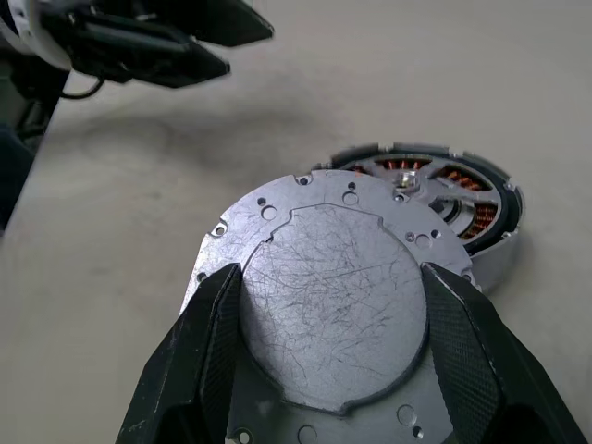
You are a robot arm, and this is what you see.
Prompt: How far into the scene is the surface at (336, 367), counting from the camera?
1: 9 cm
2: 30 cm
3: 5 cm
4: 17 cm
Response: 1

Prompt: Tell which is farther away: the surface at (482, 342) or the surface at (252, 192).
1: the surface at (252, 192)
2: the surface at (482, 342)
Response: 1

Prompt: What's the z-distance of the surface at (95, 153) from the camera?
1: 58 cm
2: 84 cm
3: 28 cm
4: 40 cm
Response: 3

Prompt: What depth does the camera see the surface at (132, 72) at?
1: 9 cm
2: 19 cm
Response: 2

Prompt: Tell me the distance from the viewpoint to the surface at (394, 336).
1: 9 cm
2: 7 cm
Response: 1

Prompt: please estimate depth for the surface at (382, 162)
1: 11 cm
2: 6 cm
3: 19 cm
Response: 3

